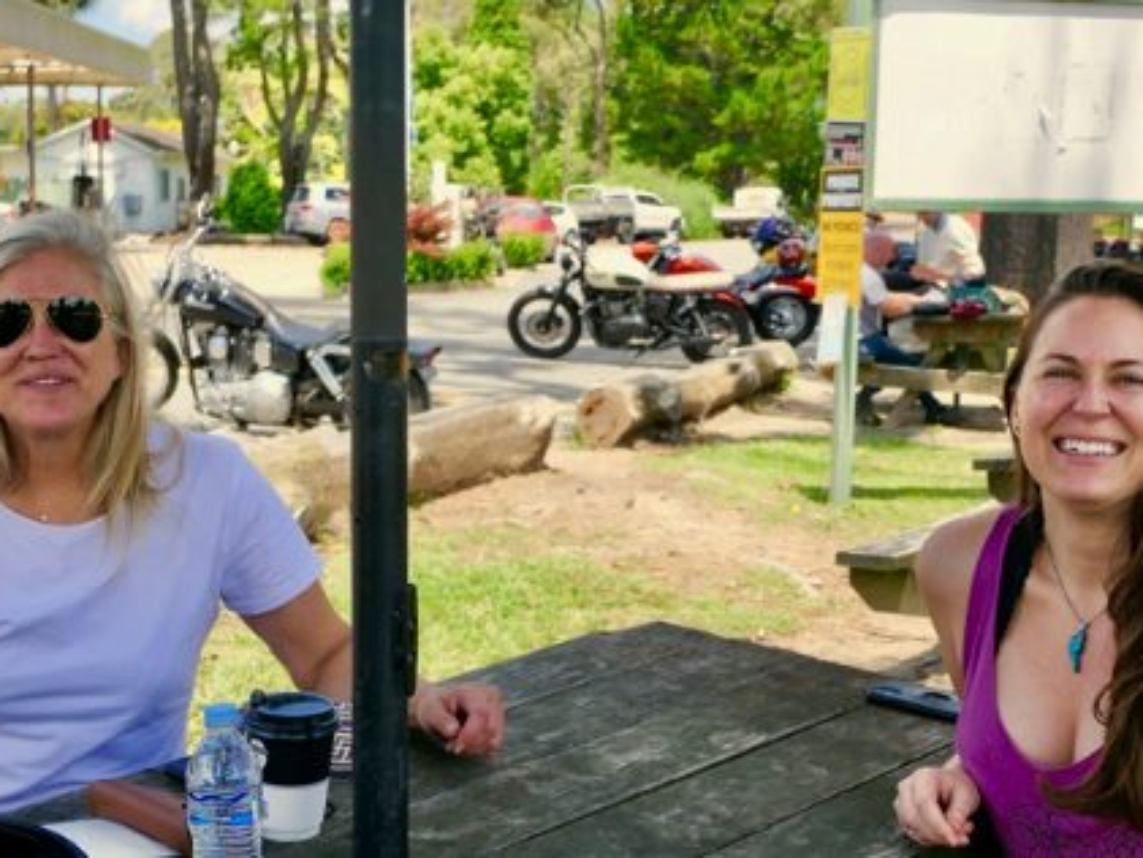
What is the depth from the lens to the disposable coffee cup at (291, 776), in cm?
203.9
